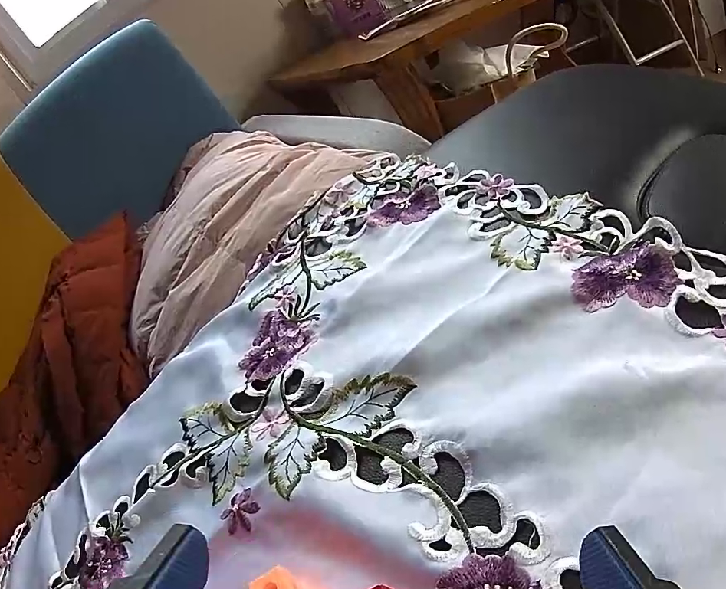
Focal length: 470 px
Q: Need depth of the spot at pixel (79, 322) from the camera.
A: It's about 550 mm away.
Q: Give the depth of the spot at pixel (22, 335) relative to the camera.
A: Depth: 733 mm.
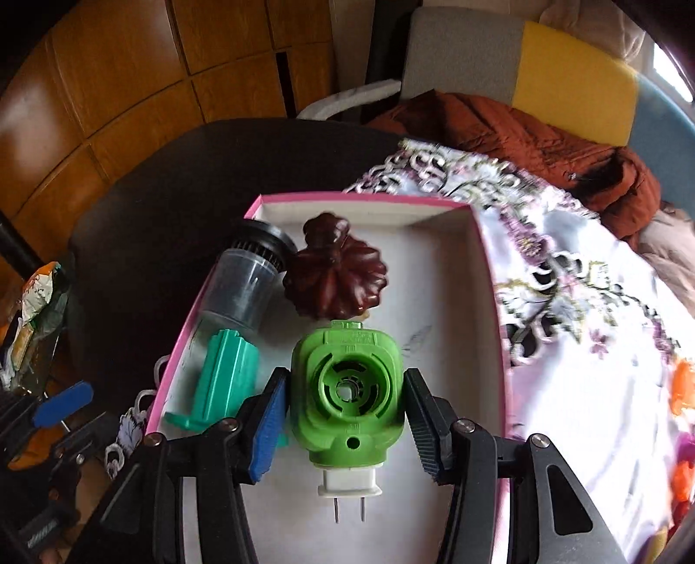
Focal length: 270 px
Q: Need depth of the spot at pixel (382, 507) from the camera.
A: It's about 110 mm away.
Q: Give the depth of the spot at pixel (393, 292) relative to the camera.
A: Depth: 183 mm.
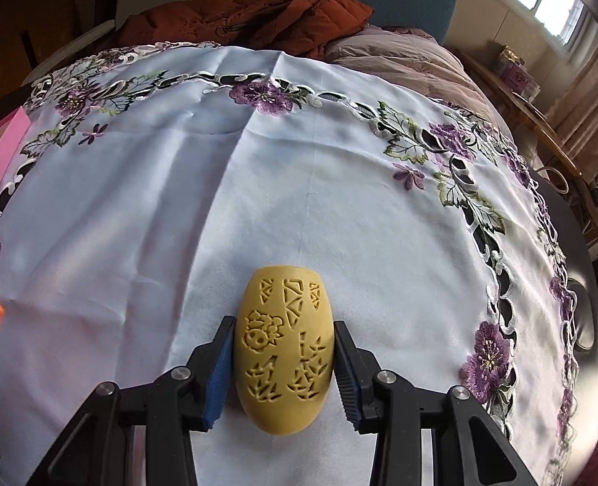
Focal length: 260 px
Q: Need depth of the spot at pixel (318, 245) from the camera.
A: It's about 146 mm away.
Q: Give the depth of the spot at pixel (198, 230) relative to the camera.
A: Depth: 132 mm.
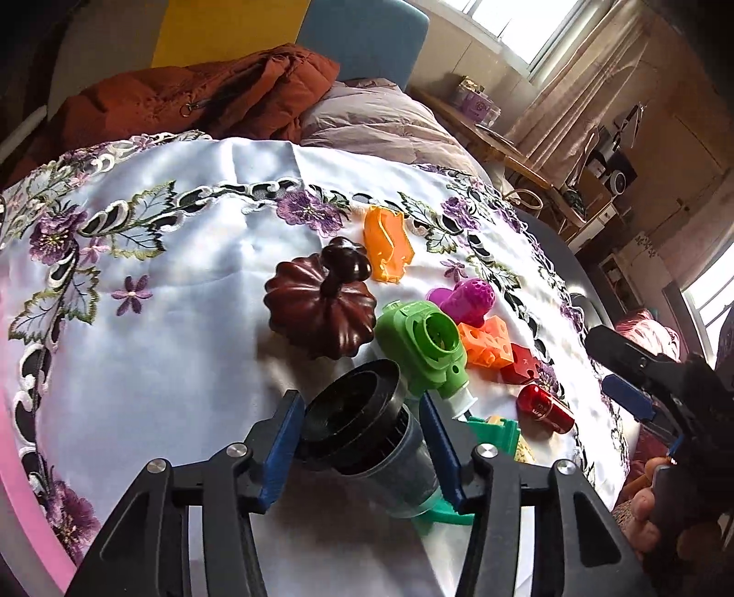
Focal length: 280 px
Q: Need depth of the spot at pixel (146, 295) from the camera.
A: It's about 129 mm away.
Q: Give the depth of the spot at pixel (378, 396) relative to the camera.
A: Depth: 108 mm.
